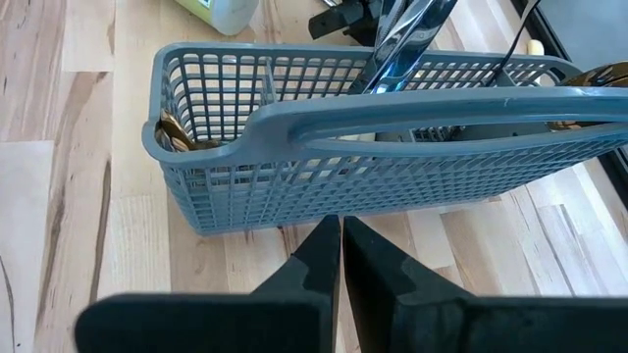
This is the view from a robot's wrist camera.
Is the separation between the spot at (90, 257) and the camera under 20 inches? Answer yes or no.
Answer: Yes
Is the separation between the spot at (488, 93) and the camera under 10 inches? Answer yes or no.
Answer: Yes
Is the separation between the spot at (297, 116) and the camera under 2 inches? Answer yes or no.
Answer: No
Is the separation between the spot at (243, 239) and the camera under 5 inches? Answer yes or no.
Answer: No
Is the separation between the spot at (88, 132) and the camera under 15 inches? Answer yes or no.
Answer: Yes
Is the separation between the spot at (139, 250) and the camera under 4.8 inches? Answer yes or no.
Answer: No
